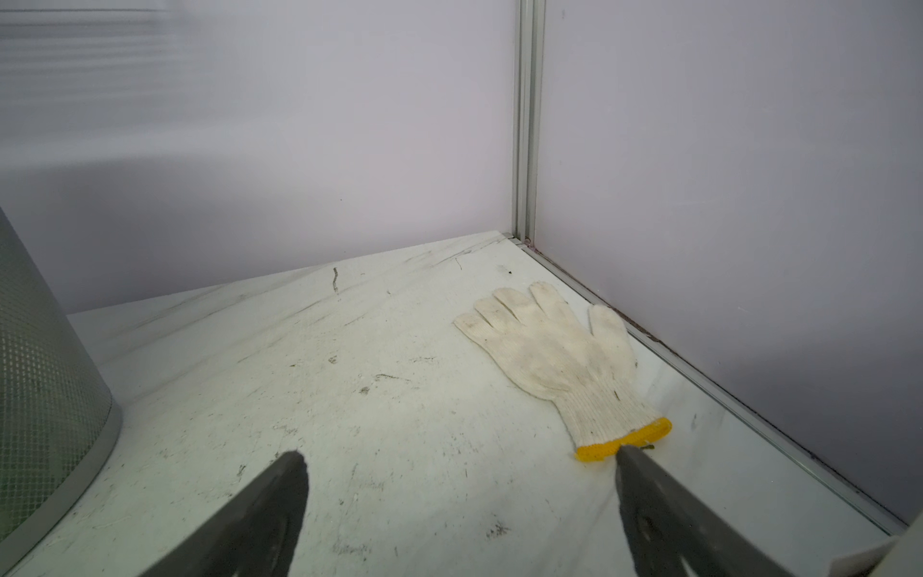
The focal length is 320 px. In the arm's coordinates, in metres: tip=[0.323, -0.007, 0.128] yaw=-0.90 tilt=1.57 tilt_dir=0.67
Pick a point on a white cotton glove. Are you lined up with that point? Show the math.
White cotton glove: at (572, 367)
Going straight down, the gripper lands: below the image
Gap right in the image ≈ 0.095 m
Gap up in the image ≈ 0.155 m
Image right, in the arm's axes = (cos(yaw), sin(yaw)) = (cos(-0.90), sin(-0.90)) = (0.622, -0.783)
Image up, in the arm's axes = (-sin(yaw), cos(yaw)) = (0.783, 0.622)
Move = gap right × image right + gap up × image up = 0.095 × (0.622, -0.783) + 0.155 × (0.783, 0.622) = (0.180, 0.022) m
New position = tip + move = (0.323, -0.007) + (0.180, 0.022) = (0.503, 0.015) m
Length of the move = √(0.180² + 0.022²) = 0.181 m
Lined up (within 0.02 m)? 0.181 ≥ 0.02, so no
